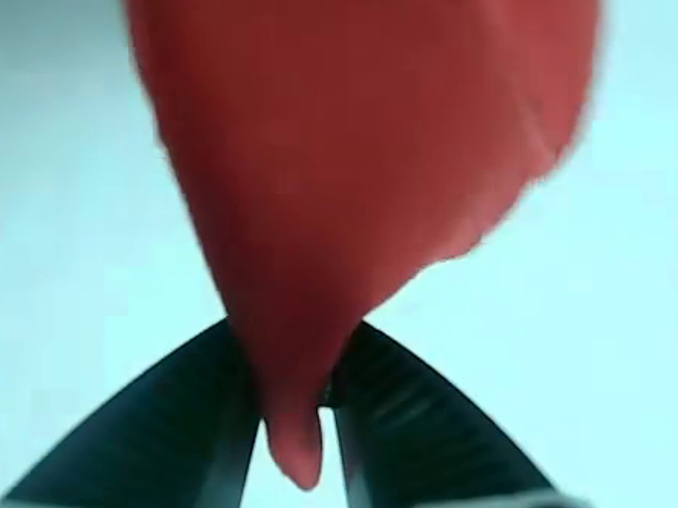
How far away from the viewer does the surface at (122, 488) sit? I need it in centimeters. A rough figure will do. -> Roughly 8 centimeters.
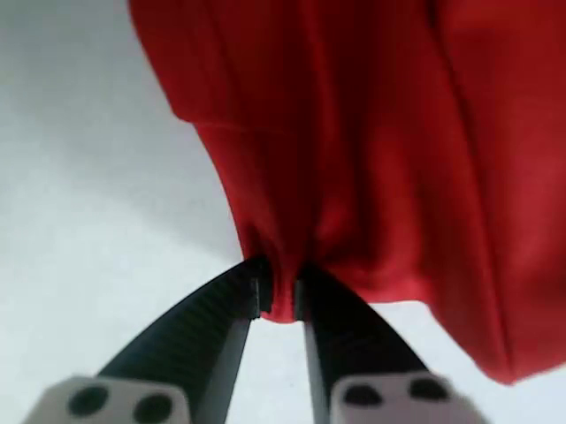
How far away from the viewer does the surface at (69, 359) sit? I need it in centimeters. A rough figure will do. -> Roughly 15 centimeters.
